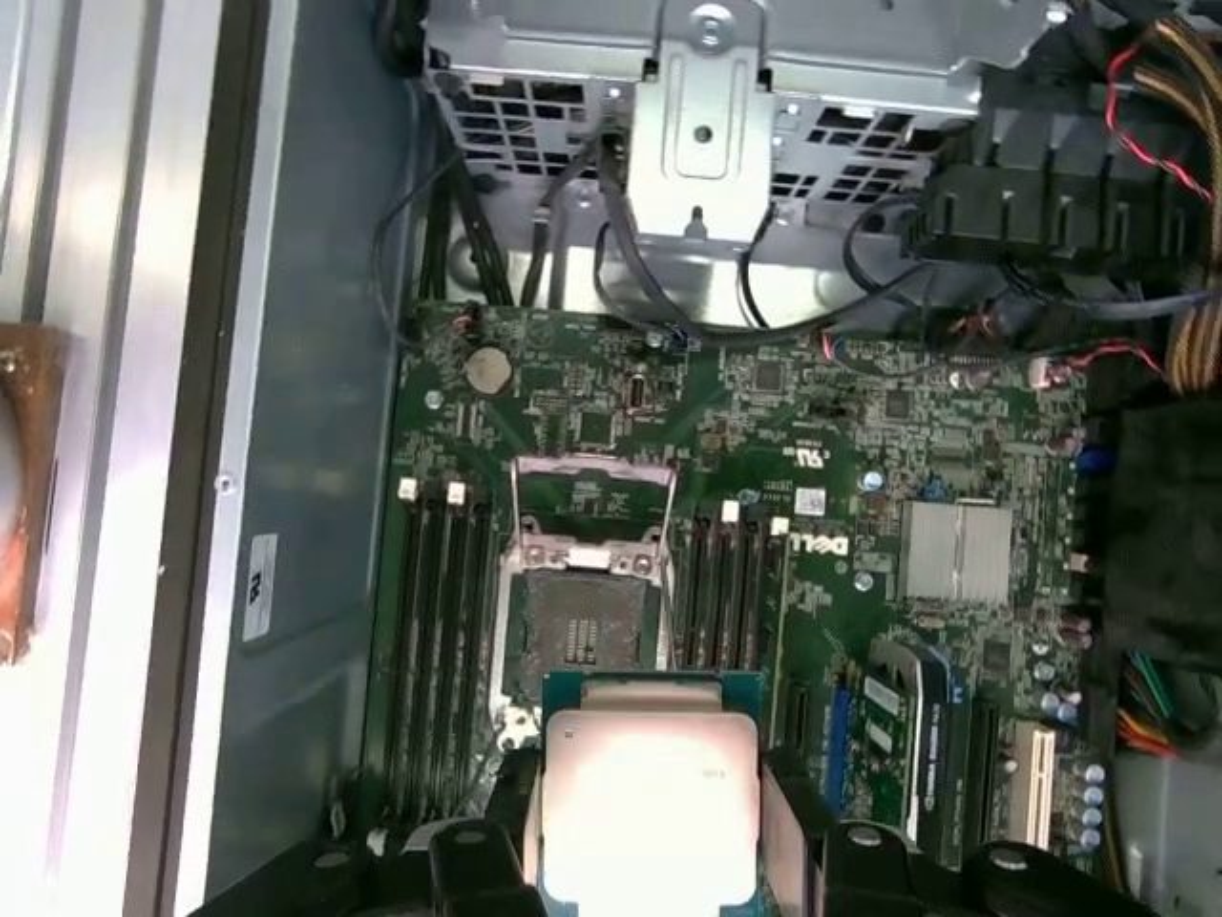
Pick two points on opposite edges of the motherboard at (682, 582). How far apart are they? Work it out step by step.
Real span ≈ 30.0 cm
Endpoints: (380, 559), (1064, 612)
Span in pixels = √((1064 - 380)² + (612 - 559)²) = 686 px
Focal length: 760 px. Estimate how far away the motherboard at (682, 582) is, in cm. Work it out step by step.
Distance from the camera = focal length · real span / span in pixels = 760 · 30.0 / 686 = 33.2 cm
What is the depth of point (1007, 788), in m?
0.323
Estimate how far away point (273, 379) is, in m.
0.205
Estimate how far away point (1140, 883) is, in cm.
31.9
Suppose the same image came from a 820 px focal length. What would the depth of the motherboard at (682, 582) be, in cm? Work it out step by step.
Distance from the camera = focal length · real span / span in pixels = 820 · 30.0 / 686 = 35.9 cm
